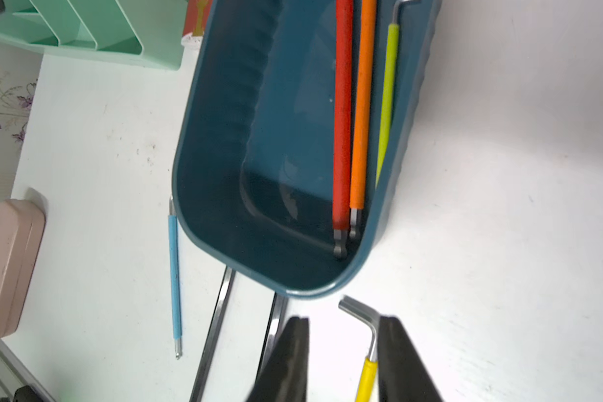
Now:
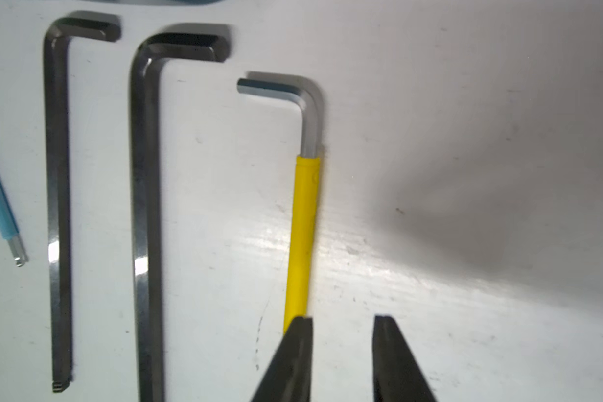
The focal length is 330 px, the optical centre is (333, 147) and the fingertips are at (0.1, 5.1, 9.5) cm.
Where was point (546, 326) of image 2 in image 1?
out of view
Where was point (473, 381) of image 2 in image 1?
out of view
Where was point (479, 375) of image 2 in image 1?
out of view
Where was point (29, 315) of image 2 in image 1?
[171, 393]
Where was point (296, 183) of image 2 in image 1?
[362, 377]
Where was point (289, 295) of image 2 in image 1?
out of view
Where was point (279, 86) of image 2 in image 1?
[361, 314]
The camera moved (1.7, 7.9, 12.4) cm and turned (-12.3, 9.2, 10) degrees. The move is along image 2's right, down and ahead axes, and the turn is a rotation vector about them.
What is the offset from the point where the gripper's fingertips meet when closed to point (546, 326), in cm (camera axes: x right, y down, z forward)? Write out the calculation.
Same point in image 1: out of view, so can't triangulate
Depth by eye ≈ 11.9 cm
Right of the camera ≈ 7.7 cm
Down from the camera ≈ 6.0 cm
From the fingertips = (right, down, depth) − fingertips = (7.7, 6.0, 11.9) − (0.1, 5.1, 9.5) = (7.6, 0.9, 2.4) cm
Between the fingers? no
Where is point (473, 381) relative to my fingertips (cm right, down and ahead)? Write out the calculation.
Same point in image 1: out of view, so can't triangulate
Depth by eye ≈ 12.9 cm
Right of the camera ≈ 5.5 cm
Down from the camera ≈ 8.6 cm
From the fingertips = (right, down, depth) − fingertips = (5.5, 8.6, 12.9) − (0.1, 5.1, 9.5) = (5.4, 3.5, 3.4) cm
Between the fingers? no
